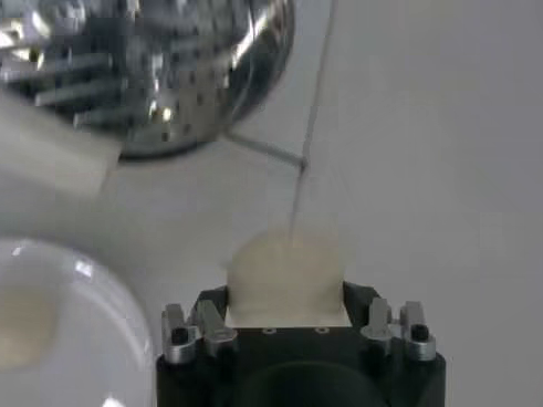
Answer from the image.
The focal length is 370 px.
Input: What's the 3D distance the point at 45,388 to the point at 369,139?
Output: about 0.576 m
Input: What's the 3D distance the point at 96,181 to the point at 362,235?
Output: about 0.465 m
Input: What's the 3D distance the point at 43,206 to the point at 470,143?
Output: about 0.781 m
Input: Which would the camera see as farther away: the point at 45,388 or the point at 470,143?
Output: the point at 470,143
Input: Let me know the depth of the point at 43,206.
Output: about 0.413 m
